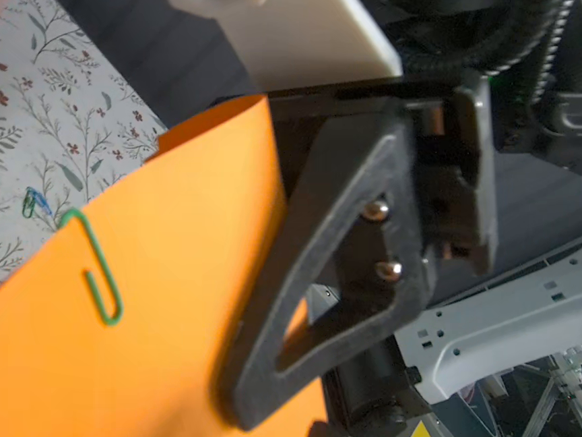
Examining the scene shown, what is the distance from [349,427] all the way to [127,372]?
1.351 feet

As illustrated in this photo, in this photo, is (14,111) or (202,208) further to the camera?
(14,111)

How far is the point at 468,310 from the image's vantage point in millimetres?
452

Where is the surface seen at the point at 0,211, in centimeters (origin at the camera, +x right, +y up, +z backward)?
(-22.2, 0.4, -31.0)

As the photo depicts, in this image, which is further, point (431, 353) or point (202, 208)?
point (431, 353)

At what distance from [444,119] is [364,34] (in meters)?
0.04

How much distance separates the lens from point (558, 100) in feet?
0.75

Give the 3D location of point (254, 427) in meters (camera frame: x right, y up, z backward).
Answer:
(-0.009, -0.045, -0.108)

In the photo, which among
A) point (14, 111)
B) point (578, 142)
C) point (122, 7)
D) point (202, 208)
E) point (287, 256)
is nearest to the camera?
point (202, 208)

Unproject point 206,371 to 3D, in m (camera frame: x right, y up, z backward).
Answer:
(-0.019, -0.031, -0.098)

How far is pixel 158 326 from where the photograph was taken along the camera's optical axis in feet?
0.28

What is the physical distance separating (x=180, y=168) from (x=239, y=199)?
0.86 inches

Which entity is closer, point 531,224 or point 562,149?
point 562,149

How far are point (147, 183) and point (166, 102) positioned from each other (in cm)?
61.5

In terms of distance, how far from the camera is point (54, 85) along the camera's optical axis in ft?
1.42

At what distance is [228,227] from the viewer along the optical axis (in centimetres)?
10.5

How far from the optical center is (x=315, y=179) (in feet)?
0.43

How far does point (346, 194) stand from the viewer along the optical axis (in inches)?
4.93

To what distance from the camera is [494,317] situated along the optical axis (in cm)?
43.9

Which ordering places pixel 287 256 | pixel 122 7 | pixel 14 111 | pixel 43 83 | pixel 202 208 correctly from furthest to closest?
1. pixel 122 7
2. pixel 43 83
3. pixel 14 111
4. pixel 287 256
5. pixel 202 208

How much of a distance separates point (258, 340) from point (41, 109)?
1.304ft

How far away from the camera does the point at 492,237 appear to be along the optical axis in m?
0.17

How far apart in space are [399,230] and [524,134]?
117 mm
